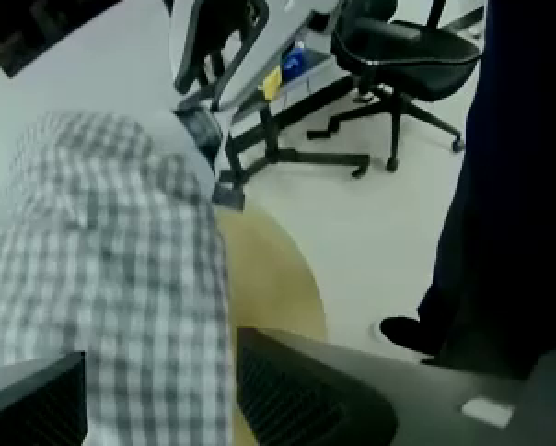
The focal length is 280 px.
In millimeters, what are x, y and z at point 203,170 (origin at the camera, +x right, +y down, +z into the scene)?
(-91, -67, 340)

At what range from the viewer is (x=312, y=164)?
4.641 ft

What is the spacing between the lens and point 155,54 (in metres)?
0.920

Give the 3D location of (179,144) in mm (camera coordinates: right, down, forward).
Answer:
(-121, -101, 332)

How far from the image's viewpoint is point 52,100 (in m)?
0.766

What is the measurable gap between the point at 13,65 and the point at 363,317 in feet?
4.222

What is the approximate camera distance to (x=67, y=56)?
704 millimetres

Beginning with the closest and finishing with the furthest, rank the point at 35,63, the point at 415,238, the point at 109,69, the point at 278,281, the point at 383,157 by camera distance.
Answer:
the point at 278,281
the point at 35,63
the point at 109,69
the point at 415,238
the point at 383,157

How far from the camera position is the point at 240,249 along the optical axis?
40.5 centimetres

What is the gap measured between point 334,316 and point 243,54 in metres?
0.999

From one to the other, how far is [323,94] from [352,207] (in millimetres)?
742

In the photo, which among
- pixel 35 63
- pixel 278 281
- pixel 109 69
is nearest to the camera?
pixel 278 281

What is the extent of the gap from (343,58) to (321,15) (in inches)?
42.60

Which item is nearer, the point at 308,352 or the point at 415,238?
the point at 308,352

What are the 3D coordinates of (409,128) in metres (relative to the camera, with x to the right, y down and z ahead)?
(0.705, -0.466, 1.472)

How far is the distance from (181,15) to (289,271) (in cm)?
31.7

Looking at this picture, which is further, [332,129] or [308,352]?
[332,129]

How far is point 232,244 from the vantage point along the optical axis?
411mm

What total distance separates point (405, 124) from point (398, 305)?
93.5 cm

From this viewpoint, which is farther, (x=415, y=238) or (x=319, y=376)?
(x=415, y=238)

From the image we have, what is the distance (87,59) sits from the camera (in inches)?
30.04

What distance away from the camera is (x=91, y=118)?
25.3cm

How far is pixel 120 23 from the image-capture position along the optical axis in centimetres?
75.5
